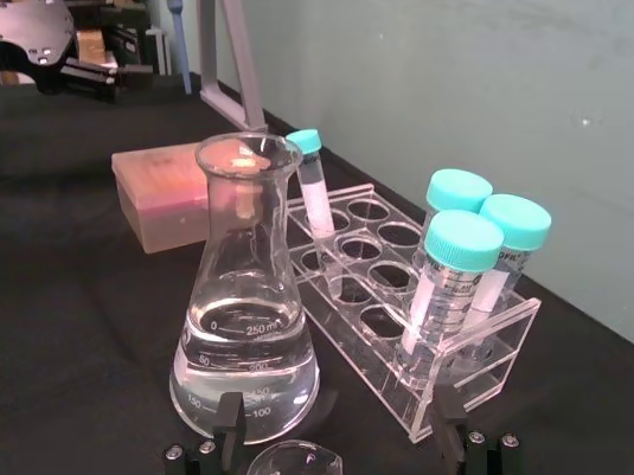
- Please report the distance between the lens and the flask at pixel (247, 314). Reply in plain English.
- Measured from the camera, the flask at pixel (247, 314) is 221mm away.
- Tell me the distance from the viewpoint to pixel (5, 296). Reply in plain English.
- By my estimate, pixel (5, 296) is 319mm from the camera.
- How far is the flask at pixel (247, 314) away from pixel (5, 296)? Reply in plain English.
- Measured point to point, the flask at pixel (247, 314) and pixel (5, 296) are 206mm apart.
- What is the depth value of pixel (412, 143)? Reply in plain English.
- Seen from the camera, pixel (412, 143) lies at a depth of 833mm.
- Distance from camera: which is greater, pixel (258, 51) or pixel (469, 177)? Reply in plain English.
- Of pixel (258, 51) and pixel (469, 177), the camera is farther from pixel (258, 51).
